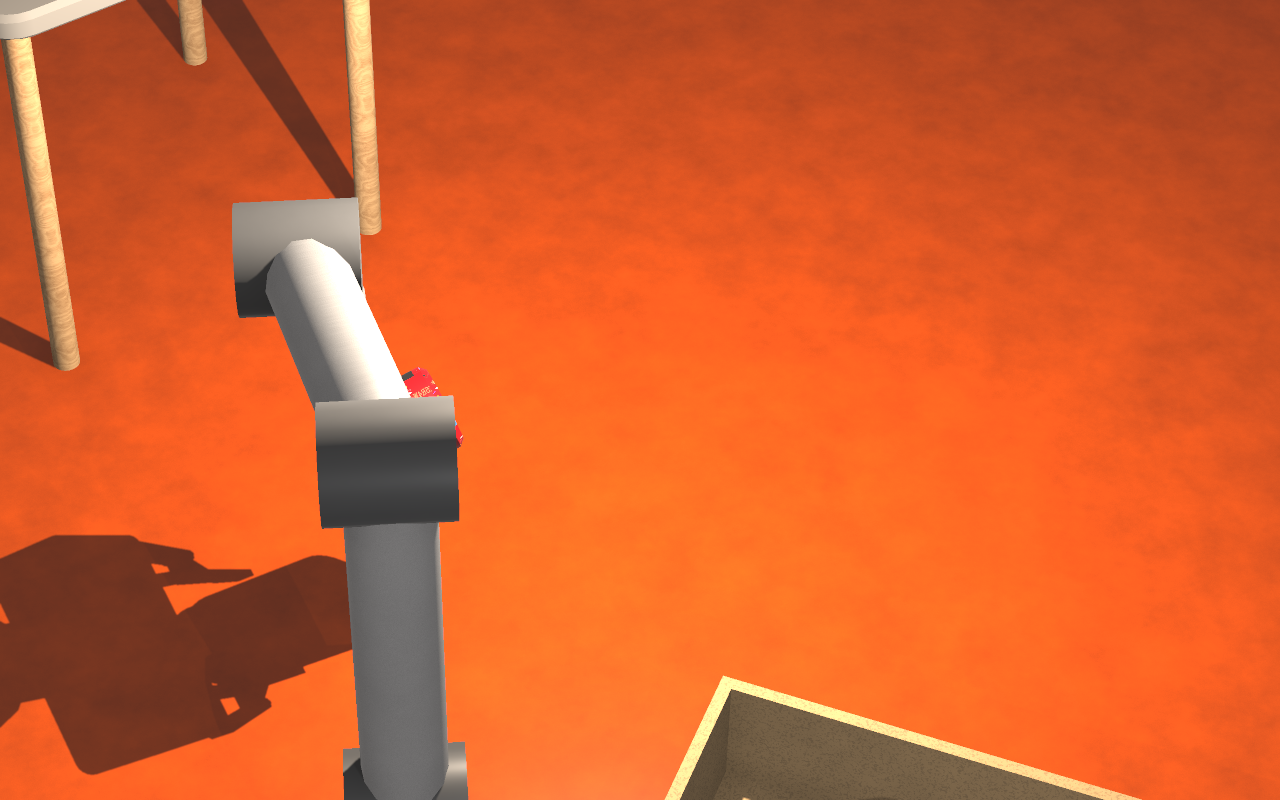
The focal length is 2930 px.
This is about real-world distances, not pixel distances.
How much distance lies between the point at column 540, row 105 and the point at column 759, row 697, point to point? About 1.04 m.
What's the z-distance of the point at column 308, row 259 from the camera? About 2.39 m.
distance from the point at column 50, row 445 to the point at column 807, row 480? About 0.78 m.
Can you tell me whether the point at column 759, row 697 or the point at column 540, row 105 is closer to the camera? The point at column 759, row 697.
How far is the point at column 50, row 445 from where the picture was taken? About 3.01 m.
